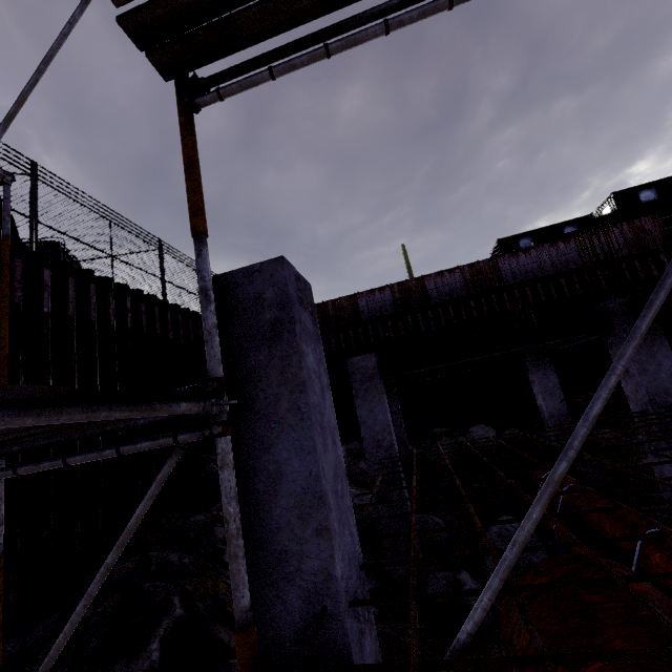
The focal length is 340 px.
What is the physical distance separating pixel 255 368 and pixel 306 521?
0.91 meters

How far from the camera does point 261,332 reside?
209 cm

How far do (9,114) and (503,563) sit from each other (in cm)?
430

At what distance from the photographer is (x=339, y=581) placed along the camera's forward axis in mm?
1748

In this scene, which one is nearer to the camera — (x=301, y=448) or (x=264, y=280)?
(x=301, y=448)

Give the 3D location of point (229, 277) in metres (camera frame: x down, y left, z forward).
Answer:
(-0.38, 0.70, 2.21)

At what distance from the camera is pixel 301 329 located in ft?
7.10

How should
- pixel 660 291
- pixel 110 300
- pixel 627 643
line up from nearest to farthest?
pixel 660 291 < pixel 627 643 < pixel 110 300

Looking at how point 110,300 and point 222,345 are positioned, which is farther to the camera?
point 110,300

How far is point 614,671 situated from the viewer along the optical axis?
1.61 m

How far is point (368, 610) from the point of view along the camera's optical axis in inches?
83.7

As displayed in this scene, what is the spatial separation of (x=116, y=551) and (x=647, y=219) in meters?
24.0

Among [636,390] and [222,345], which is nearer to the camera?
[222,345]

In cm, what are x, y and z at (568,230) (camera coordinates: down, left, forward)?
(-710, -1565, 2261)

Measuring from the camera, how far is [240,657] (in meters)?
1.46

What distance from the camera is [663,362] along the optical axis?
5789mm

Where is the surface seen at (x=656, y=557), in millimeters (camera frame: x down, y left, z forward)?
(3014, -4374, 4582)

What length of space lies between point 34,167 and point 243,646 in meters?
10.5

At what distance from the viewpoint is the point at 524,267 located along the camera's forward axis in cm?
1811

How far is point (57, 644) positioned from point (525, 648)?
107 inches

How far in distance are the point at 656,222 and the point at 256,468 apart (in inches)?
925

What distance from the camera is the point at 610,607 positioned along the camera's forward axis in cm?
197

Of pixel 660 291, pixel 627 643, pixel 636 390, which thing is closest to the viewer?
pixel 660 291
